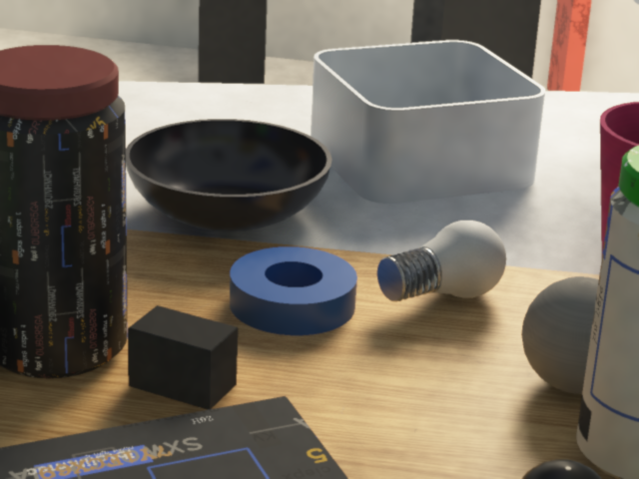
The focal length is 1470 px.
**Please tell me the depth of pixel (581, 61) as seen from the camera. Report lengths in centimeters.**
369.4 cm.

**Give me the range from the camera to the bowl located at (228, 171). Report lengths in centimeters.**
95.6 cm.

**What depth does the camera see pixel (246, 266) at in centimeters?**
81.0 cm.

**30 cm — is the block located at (182, 356) closer than that to the camera? Reply YES or NO.**
NO.

**Order pixel (74, 458) and the bulb located at (446, 264) by distance to the camera: which is closest?**
Pixel (74, 458).

